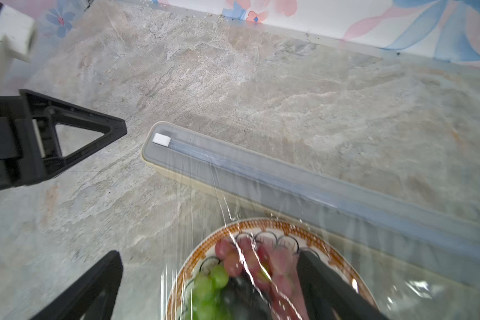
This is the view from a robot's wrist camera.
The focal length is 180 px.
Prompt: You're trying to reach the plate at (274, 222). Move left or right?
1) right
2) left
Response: 1

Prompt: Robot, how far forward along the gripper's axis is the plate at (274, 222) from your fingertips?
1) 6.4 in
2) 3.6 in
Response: 2

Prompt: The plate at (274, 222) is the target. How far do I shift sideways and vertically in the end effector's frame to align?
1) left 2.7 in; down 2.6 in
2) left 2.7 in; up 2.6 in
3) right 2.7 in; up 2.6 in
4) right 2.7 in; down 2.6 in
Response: 4

